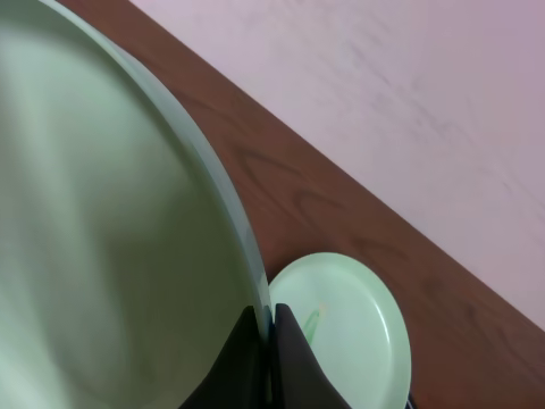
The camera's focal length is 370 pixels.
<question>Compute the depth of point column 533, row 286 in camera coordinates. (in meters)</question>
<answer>roughly 0.603 meters</answer>
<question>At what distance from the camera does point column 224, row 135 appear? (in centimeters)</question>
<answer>roughly 45.0 centimeters</answer>
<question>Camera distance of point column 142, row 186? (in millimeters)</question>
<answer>roughly 109 millimeters</answer>
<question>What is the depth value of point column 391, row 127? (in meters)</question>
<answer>roughly 0.483 meters</answer>
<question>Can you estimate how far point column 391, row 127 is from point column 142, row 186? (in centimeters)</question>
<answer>roughly 43.1 centimeters</answer>
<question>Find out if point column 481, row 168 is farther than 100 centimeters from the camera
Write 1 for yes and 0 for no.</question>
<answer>0</answer>
